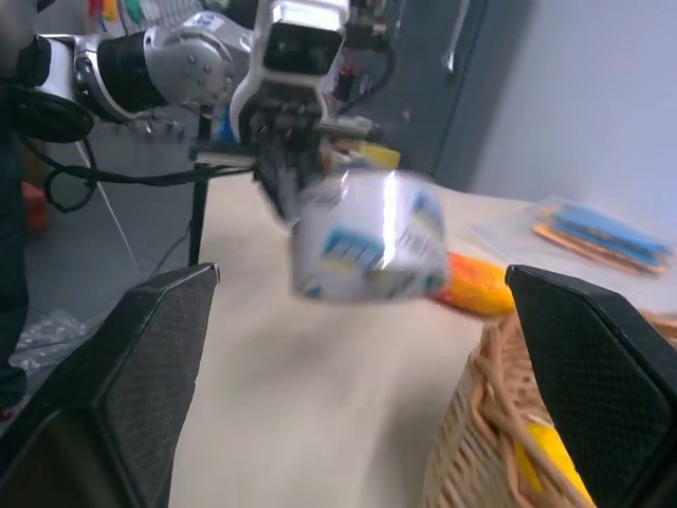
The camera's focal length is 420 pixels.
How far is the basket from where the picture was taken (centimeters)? 16.9 cm
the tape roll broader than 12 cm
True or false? false
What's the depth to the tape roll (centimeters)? 18.4 cm
